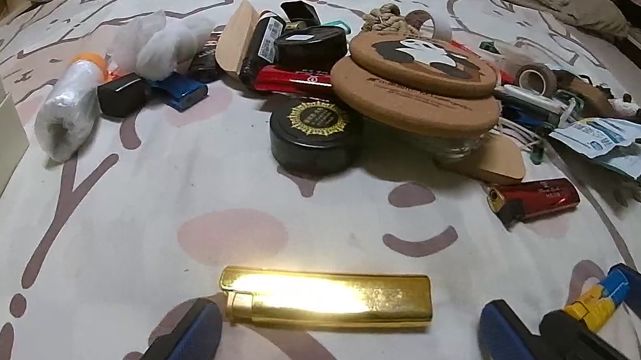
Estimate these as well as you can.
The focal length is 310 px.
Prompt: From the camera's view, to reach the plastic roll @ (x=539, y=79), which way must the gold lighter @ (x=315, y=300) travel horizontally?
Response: right

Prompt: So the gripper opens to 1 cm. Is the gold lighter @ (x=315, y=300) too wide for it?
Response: yes

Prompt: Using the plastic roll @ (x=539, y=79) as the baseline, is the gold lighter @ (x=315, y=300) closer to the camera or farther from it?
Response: closer

